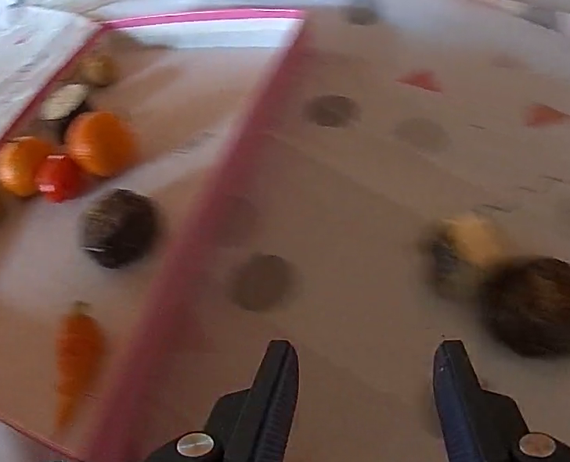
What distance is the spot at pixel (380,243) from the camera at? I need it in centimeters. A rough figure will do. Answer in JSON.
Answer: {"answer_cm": 23}
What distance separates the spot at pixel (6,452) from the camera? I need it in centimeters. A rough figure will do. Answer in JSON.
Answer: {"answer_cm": 20}
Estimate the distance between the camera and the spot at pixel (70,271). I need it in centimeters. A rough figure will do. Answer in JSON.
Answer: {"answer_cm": 25}
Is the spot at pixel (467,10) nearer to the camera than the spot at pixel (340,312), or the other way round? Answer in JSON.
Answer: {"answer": "spot at pixel (340,312)"}
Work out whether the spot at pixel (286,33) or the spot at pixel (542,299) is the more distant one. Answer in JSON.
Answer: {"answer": "spot at pixel (286,33)"}
